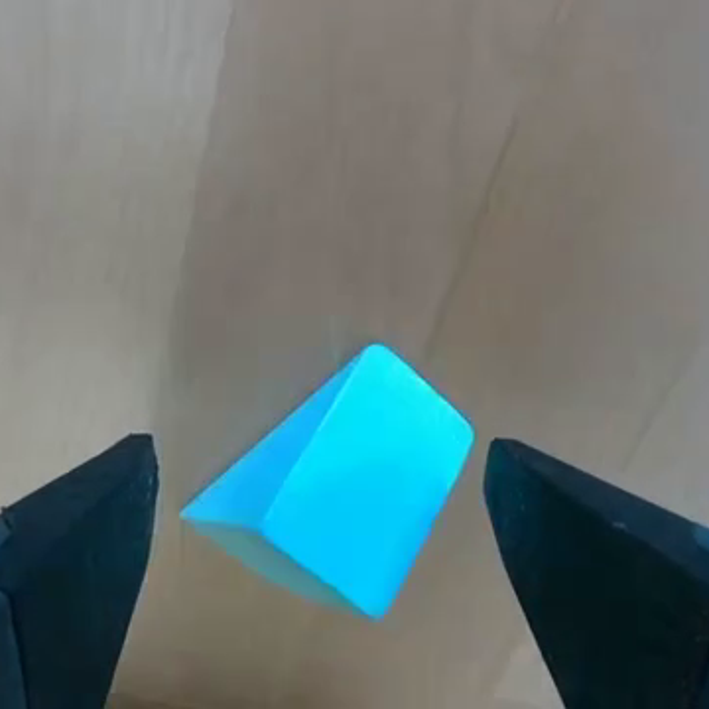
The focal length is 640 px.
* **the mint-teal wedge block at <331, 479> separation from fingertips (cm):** 0.3
